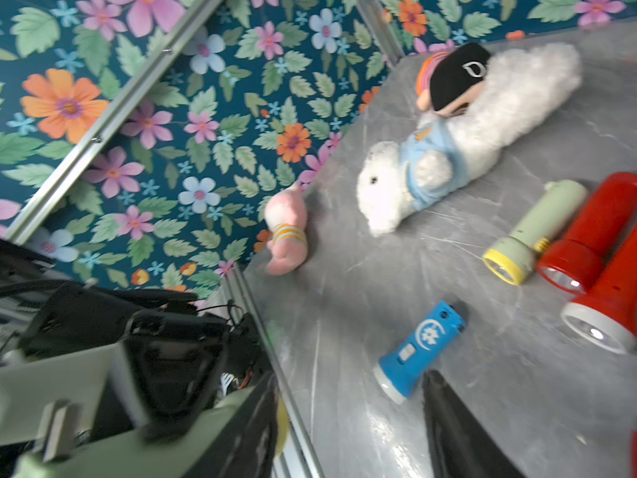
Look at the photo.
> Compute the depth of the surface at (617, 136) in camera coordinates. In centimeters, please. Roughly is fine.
The surface at (617, 136) is at a depth of 28 cm.
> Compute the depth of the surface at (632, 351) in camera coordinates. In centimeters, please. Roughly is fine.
The surface at (632, 351) is at a depth of 20 cm.
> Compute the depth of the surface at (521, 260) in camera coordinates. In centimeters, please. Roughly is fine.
The surface at (521, 260) is at a depth of 26 cm.
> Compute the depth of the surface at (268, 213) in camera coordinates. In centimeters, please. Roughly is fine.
The surface at (268, 213) is at a depth of 59 cm.
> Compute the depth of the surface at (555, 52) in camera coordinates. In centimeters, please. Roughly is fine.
The surface at (555, 52) is at a depth of 24 cm.
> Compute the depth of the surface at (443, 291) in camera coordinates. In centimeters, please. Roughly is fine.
The surface at (443, 291) is at a depth of 34 cm.
